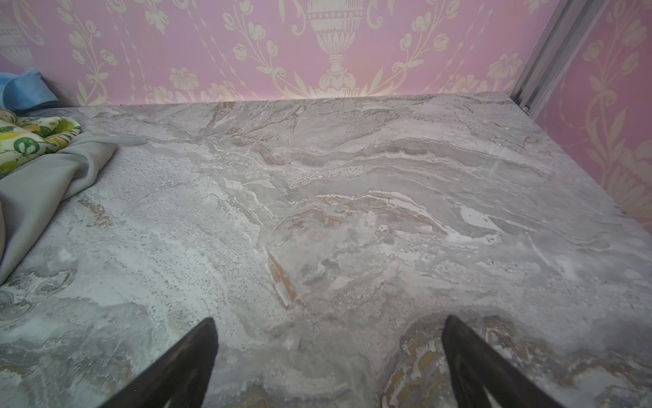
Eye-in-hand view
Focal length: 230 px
Question: What lateral offset separates the cloth at (55, 176) from the gripper's fingertips? (Unit: mm)
Answer: 301mm left.

Question: Looking down the gripper's axis, how far ahead of the tips is the cloth at (55, 176)? (Unit: mm)
Answer: 181mm.

